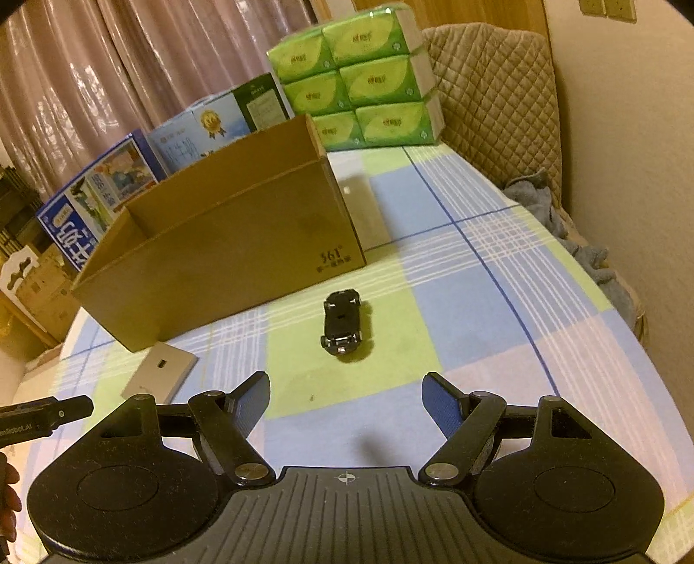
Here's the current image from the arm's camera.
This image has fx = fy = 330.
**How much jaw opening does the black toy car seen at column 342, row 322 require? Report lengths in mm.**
I'd estimate 32mm.

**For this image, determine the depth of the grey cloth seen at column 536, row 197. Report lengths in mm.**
The depth is 660mm.

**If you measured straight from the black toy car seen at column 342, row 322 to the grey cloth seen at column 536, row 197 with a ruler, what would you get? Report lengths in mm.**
662mm or so.

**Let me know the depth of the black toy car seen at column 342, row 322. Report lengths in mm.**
270mm.

